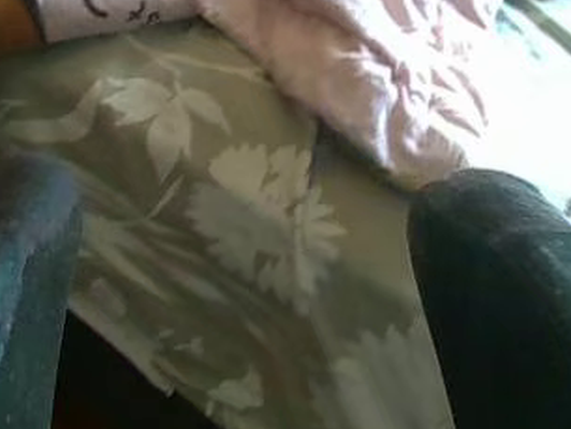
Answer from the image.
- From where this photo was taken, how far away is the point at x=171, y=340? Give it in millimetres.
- I'd estimate 543 millimetres.
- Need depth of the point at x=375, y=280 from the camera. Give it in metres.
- I'd say 0.42 metres.
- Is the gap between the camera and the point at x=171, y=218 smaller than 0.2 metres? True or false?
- false
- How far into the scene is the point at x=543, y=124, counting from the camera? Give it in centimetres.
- The depth is 50 centimetres.
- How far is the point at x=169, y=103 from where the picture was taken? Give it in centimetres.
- It's 46 centimetres away.
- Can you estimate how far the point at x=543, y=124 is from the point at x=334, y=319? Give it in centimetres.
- Somewhere around 19 centimetres.
